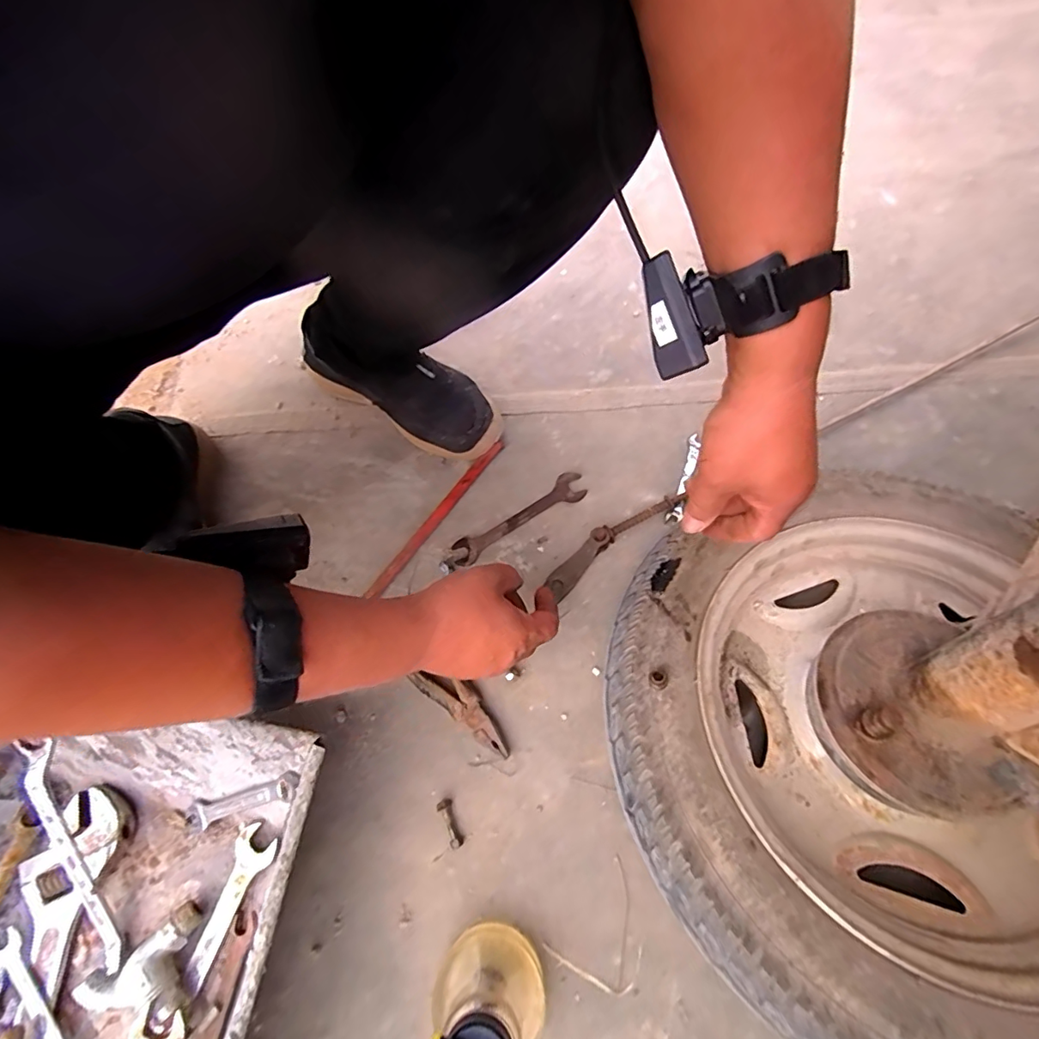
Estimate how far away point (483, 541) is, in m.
0.541
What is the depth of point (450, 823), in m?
0.424
